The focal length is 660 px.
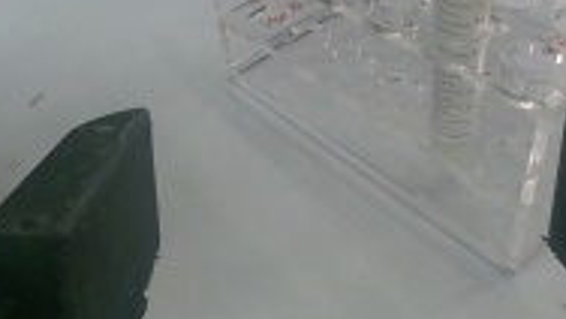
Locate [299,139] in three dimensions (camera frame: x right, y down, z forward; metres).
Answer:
(0.007, -0.008, 0.267)

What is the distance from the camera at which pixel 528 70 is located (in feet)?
0.577

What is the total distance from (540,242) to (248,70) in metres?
0.147

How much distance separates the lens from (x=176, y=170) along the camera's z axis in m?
0.262

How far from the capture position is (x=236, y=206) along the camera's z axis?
0.806 ft

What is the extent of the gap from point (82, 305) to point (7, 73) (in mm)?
272

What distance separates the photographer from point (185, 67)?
30.8 centimetres

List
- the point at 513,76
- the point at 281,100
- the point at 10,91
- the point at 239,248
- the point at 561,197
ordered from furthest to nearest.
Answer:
1. the point at 10,91
2. the point at 281,100
3. the point at 239,248
4. the point at 513,76
5. the point at 561,197

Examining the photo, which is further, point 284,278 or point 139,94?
point 139,94

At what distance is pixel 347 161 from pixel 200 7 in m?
0.137

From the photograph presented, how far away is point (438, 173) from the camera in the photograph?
0.244 m

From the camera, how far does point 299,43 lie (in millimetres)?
261

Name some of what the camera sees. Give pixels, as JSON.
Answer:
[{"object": "clear rack", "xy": [380, 70]}]

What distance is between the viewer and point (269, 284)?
22.0cm

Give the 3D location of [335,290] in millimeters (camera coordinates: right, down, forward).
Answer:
(18, 43, 216)

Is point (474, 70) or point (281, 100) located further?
point (281, 100)

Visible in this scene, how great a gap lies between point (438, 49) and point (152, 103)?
0.146 m

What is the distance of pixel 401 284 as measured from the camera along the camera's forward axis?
215 mm
